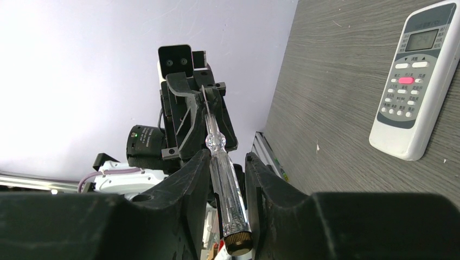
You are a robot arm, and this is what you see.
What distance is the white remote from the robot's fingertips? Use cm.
~18.7 centimeters
